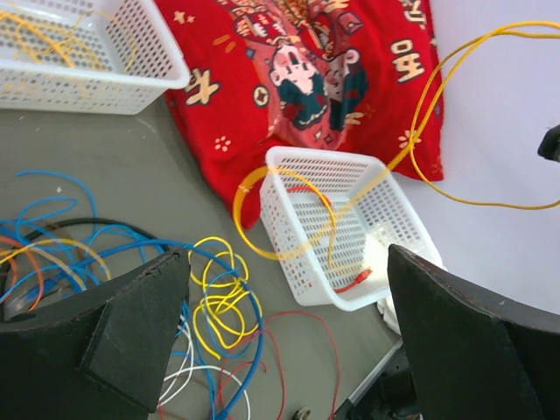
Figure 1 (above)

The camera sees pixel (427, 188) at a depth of seventy-six centimetres.
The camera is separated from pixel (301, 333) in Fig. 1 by fifty centimetres.
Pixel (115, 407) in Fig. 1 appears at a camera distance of nine centimetres.
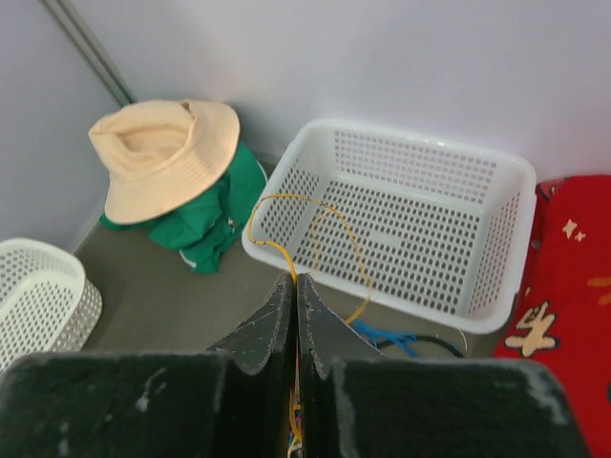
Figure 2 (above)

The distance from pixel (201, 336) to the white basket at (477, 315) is thirty-nine centimetres.
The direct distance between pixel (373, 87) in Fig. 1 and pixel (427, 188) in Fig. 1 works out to twenty-six centimetres.
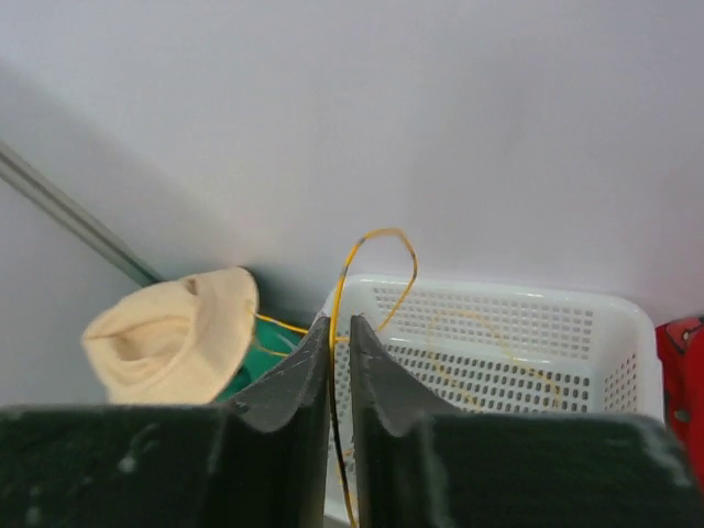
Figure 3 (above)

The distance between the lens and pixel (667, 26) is twenty-three centimetres.
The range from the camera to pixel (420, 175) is thirty-eight centimetres.
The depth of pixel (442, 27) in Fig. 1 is sixty-nine centimetres.
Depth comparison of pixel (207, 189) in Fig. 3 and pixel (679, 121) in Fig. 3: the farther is pixel (207, 189) in Fig. 3.
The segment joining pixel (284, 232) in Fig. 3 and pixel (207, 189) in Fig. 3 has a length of ten centimetres.
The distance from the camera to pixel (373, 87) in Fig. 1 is sixty-six centimetres.
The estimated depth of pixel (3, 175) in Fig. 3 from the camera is fifty-eight centimetres.
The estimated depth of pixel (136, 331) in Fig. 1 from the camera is ten centimetres.
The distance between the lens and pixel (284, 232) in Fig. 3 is fifty-three centimetres.
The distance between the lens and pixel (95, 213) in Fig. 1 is forty-one centimetres.
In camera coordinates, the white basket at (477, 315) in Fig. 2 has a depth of forty-six centimetres.
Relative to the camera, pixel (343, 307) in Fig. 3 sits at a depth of fifty-five centimetres.
